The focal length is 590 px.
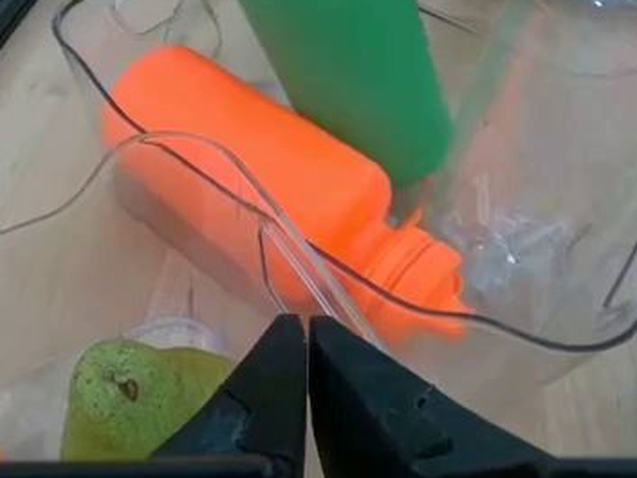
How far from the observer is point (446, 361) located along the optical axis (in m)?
0.271

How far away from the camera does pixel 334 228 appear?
247mm

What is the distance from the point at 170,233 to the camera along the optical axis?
0.294 m

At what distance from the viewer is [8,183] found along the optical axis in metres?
0.319

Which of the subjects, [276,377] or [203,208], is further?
[203,208]

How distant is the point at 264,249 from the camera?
9.53 inches

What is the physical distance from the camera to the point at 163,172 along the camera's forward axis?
0.258m

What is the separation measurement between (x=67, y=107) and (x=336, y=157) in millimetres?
204

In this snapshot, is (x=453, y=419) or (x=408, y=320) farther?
(x=408, y=320)

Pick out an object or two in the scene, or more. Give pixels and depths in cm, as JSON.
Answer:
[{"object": "pear", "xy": [141, 404], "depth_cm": 15.8}]

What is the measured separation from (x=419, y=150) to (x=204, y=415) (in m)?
0.245

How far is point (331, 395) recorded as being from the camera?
0.283ft

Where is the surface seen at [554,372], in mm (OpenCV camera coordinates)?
(110, 63, 288)

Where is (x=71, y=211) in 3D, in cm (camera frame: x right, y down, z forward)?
(-13.8, -1.5, 31.1)

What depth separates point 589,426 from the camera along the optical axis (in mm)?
276

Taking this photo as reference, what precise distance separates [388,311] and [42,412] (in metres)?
0.156

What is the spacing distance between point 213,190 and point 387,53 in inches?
3.72
